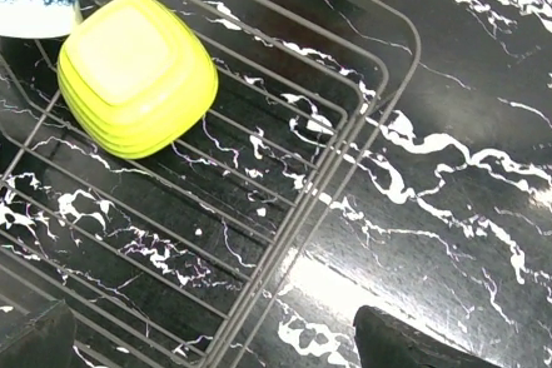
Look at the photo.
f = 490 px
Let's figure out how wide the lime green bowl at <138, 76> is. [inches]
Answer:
About 3.7 inches.
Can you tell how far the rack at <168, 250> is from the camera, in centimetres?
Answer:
Its depth is about 36.3 centimetres.
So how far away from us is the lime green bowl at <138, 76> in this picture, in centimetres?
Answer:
About 30.6 centimetres.
